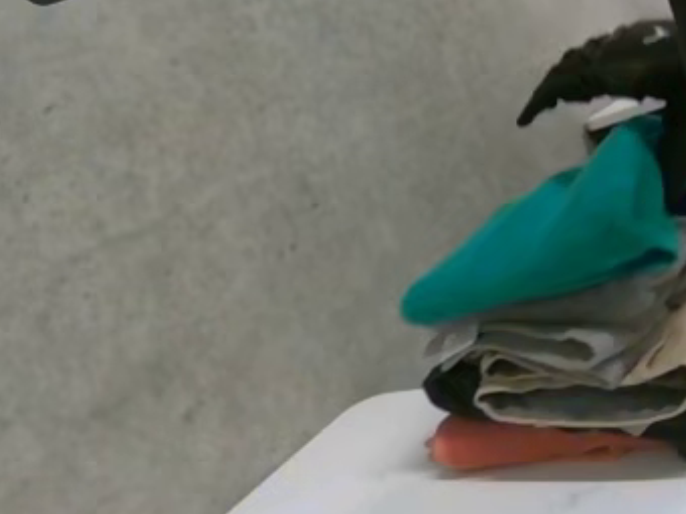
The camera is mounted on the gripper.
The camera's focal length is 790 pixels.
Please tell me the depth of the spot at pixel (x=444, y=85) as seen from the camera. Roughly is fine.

approximately 52 inches

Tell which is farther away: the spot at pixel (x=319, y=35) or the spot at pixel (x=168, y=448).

the spot at pixel (x=319, y=35)

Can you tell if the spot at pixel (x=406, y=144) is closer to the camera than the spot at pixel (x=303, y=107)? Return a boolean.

false

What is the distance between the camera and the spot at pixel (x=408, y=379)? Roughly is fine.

approximately 43 inches

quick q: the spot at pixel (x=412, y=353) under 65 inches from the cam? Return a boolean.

true

